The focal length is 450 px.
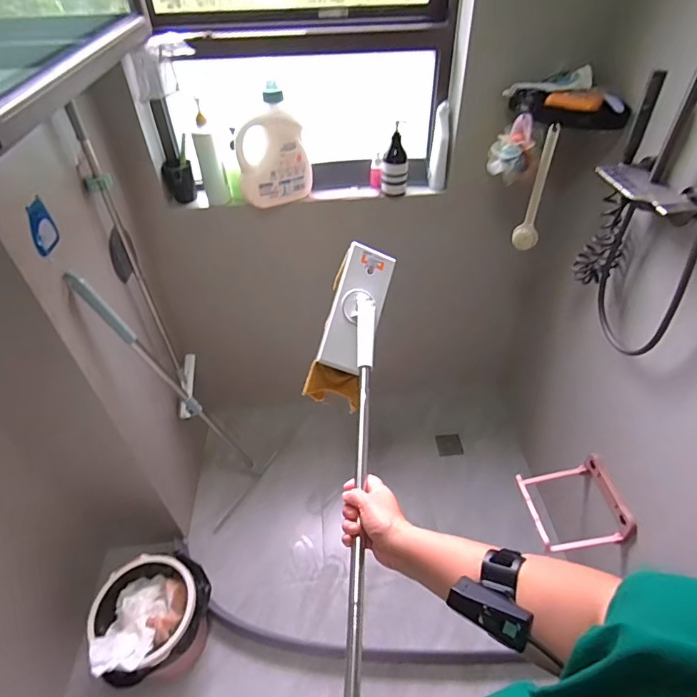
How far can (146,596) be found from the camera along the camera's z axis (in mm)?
1243

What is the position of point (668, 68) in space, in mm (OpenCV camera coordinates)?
(637, -559, 907)

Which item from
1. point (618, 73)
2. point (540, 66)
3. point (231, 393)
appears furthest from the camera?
point (231, 393)

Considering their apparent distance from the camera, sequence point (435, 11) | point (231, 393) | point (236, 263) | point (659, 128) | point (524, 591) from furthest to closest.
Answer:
point (231, 393) → point (236, 263) → point (435, 11) → point (659, 128) → point (524, 591)

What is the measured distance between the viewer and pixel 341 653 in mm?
1281

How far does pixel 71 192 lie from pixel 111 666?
1.108m

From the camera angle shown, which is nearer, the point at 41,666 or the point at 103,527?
the point at 41,666

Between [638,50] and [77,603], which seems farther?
[77,603]

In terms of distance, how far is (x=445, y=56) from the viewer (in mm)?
1248

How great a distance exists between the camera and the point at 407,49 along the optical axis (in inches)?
48.56

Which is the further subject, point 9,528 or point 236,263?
point 236,263

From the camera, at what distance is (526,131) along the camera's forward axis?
1152mm

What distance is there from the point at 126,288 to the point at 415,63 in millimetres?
1004

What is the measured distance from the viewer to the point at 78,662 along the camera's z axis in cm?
125.1

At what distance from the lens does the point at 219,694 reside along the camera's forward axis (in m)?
1.248

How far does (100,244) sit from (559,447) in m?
1.541

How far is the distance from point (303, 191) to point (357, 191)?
17.3 cm

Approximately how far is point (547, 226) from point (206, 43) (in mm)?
1113

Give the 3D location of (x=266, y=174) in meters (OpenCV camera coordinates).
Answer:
(-0.227, -0.479, 1.254)

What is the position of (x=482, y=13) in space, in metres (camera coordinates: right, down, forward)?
(0.320, -0.801, 1.089)

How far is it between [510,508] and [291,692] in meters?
0.925

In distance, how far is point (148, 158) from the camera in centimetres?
123.5

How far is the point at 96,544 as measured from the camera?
53.28 inches
